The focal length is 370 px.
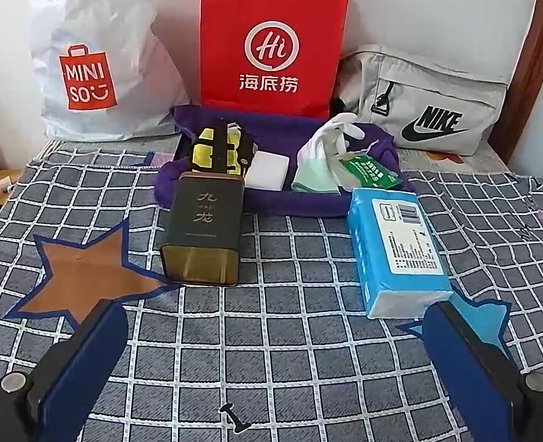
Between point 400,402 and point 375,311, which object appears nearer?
point 400,402

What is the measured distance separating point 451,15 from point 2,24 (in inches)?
36.59

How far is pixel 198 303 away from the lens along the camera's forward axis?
0.377 meters

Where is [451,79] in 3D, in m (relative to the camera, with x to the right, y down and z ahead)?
(0.331, -0.256, 0.586)

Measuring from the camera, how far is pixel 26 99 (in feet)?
2.136

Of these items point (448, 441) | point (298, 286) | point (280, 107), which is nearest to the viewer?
point (448, 441)

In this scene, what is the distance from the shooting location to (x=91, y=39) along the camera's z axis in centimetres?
41.5

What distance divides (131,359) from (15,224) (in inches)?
10.03

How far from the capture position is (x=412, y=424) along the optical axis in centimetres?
29.5

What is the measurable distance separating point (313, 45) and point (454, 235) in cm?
36.3

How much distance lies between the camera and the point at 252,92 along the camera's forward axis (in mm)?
590

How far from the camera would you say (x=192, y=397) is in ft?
0.988

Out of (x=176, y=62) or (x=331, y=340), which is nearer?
(x=331, y=340)

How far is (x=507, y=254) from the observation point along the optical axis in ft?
1.539

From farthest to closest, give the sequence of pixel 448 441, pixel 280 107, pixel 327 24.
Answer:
1. pixel 280 107
2. pixel 327 24
3. pixel 448 441

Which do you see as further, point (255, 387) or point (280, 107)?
point (280, 107)

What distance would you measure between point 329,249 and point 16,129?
29.59 inches

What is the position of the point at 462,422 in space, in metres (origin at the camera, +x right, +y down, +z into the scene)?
(0.186, 0.201, 0.290)

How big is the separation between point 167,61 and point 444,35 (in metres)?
0.559

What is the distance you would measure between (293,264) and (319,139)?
0.700 ft

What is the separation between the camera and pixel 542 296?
0.416m

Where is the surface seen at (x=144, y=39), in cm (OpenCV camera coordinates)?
(-17.8, -24.9, 44.8)

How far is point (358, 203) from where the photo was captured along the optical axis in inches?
17.22
